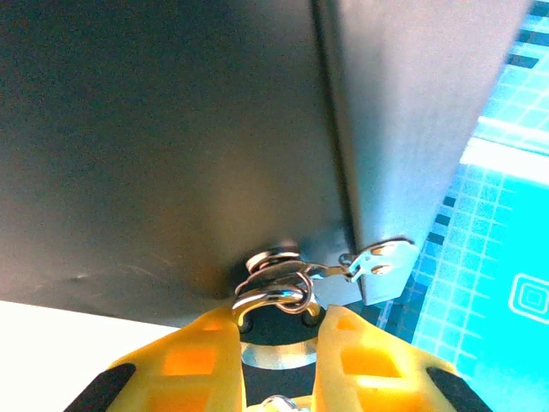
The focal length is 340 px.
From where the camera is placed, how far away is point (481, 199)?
0.687m

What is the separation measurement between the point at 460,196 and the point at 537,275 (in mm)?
200

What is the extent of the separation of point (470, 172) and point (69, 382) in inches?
30.18

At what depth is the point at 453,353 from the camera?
604mm

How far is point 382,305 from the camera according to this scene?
0.651 meters

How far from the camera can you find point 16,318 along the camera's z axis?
0.500 feet

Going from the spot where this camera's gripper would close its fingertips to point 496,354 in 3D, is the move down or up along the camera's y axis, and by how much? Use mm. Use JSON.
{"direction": "down", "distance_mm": 233}

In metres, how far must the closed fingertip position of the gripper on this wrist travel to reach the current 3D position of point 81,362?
0.173

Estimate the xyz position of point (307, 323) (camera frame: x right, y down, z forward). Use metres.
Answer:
(0.008, 0.029, 0.081)

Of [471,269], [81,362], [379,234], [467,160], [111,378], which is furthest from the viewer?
[467,160]

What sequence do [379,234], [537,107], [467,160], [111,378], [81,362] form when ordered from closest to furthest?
[111,378]
[379,234]
[81,362]
[537,107]
[467,160]

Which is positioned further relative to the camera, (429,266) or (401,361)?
(429,266)

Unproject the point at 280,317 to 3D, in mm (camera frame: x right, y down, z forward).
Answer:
(1, 28, 84)

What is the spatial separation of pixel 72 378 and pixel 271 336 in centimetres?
18.8

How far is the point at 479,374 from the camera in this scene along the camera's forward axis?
58.6 cm

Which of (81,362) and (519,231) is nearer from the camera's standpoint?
(81,362)

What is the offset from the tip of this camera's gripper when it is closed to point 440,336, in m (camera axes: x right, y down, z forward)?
(0.308, 0.210, 0.523)

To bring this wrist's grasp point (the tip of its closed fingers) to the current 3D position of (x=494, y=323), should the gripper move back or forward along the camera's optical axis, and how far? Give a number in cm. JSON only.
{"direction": "forward", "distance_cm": 51.6}

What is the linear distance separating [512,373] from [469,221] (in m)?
0.281

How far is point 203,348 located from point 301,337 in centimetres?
2.2

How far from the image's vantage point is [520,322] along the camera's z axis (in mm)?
603

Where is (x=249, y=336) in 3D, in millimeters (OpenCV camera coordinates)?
(-6, 31, 78)

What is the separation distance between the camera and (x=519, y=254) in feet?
2.105

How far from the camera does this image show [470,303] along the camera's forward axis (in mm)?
627

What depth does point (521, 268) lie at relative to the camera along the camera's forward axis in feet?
2.078

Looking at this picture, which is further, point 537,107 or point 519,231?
point 519,231
